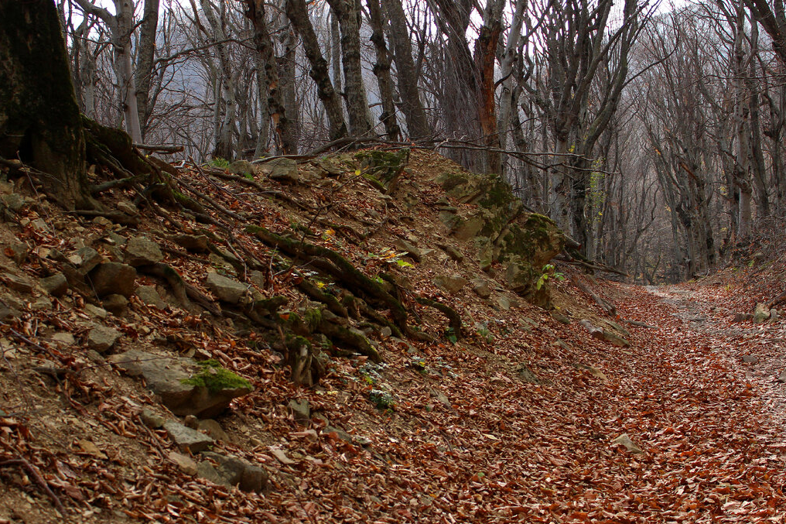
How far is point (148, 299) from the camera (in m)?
4.24
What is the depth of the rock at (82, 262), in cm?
393.0
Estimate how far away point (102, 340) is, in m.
3.49
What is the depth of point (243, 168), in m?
7.94
